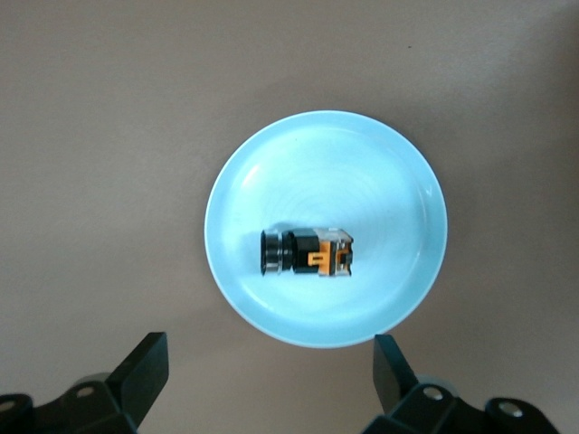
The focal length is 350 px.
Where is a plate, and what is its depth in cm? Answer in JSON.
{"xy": [380, 171], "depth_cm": 27.2}
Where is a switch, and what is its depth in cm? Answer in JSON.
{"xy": [308, 252], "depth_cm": 24.9}
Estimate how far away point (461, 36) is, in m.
0.26
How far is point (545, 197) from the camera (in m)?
0.28
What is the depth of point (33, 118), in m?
0.27
